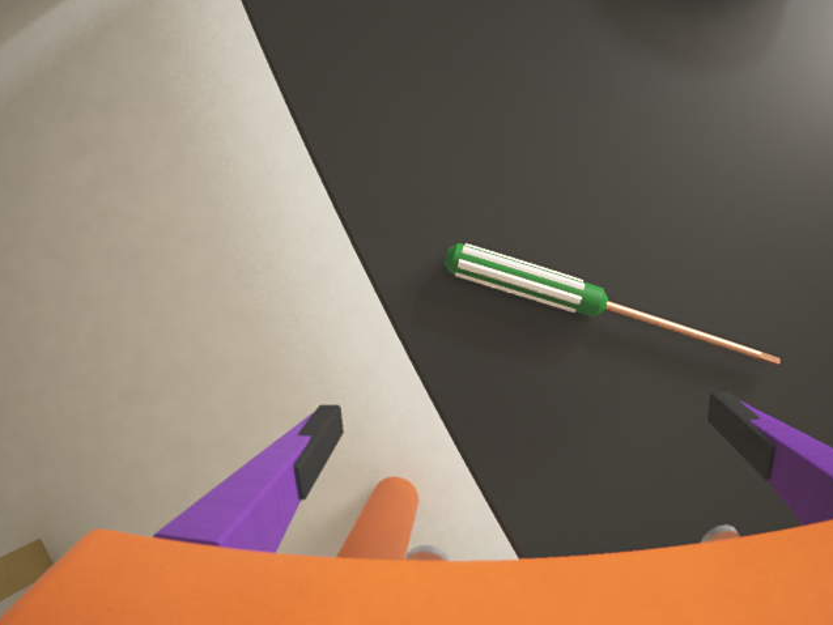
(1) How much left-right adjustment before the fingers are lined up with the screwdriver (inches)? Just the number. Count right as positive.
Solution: 0.7
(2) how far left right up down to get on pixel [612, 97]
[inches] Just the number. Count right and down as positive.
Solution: 1.6, -3.6
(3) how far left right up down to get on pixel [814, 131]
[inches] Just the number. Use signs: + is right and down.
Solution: 5.4, -3.4
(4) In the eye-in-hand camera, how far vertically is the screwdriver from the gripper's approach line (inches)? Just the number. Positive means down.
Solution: -0.7
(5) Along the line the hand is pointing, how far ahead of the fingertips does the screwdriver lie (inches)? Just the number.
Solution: 2.6
